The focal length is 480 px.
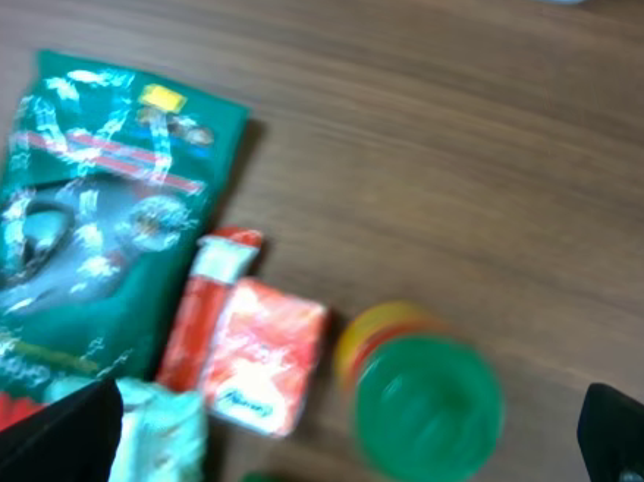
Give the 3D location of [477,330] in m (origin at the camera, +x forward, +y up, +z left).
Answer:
(0.276, -0.053, -0.092)

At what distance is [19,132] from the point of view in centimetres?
29.8

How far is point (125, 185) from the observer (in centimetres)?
28.7

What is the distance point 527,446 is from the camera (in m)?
0.264

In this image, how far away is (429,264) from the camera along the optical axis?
284 millimetres

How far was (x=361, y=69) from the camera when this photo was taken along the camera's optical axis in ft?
1.005

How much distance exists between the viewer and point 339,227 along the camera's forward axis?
29.3 cm

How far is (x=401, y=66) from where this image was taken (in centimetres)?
30.4

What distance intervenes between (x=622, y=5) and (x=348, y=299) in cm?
26.3

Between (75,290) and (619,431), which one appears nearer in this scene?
(619,431)

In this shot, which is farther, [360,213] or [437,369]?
[360,213]

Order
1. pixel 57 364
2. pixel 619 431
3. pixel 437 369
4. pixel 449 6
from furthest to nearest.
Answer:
pixel 449 6 > pixel 57 364 > pixel 437 369 > pixel 619 431

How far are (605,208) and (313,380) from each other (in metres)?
0.204

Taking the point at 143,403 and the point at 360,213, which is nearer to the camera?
the point at 143,403

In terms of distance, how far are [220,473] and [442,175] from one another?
220mm

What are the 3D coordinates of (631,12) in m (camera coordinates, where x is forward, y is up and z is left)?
(0.294, 0.150, -0.203)

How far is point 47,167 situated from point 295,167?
0.485 feet

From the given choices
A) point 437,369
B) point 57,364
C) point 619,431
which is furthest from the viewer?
point 57,364

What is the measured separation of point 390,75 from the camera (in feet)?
0.997

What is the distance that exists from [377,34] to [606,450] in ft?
0.937

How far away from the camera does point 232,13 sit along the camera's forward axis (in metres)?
0.321

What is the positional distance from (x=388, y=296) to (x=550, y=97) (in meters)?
0.164

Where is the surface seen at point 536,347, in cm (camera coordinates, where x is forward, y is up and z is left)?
(27.1, -6.3, -12.5)
